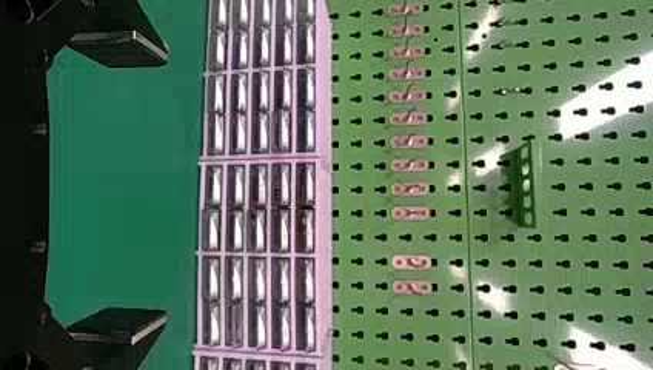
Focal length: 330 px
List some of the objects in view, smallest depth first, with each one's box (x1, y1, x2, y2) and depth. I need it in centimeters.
- small metal part: [305, 307, 316, 352], 54.4 cm
- small metal part: [249, 210, 266, 253], 56.5 cm
- small metal part: [229, 257, 243, 301], 56.8 cm
- small metal part: [205, 304, 220, 347], 56.9 cm
- small metal part: [205, 257, 220, 302], 57.6 cm
- small metal part: [206, 166, 223, 207], 59.2 cm
- small metal part: [213, 31, 226, 71], 60.5 cm
- green pegboard: [331, 0, 653, 370], 65.2 cm
- small metal part: [393, 281, 433, 296], 67.1 cm
- small metal part: [393, 256, 433, 271], 67.6 cm
- small metal part: [391, 207, 431, 220], 68.7 cm
- small metal part: [391, 182, 430, 197], 69.1 cm
- small metal part: [391, 159, 430, 173], 69.6 cm
- small metal part: [390, 134, 428, 150], 69.8 cm
- small metal part: [390, 109, 428, 126], 70.2 cm
- small metal part: [388, 88, 428, 103], 70.8 cm
- small metal part: [388, 68, 427, 82], 71.6 cm
- small metal part: [390, 46, 428, 60], 72.0 cm
- small metal part: [388, 25, 427, 37], 72.6 cm

